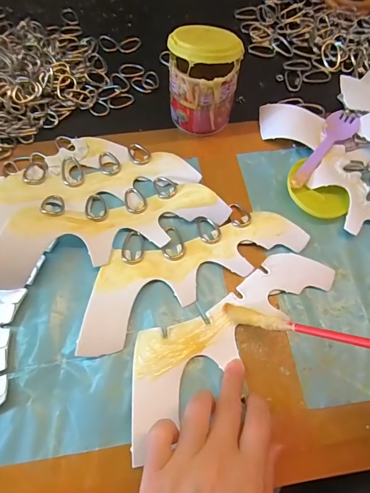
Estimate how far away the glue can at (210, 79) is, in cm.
34.3
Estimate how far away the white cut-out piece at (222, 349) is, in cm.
29.0
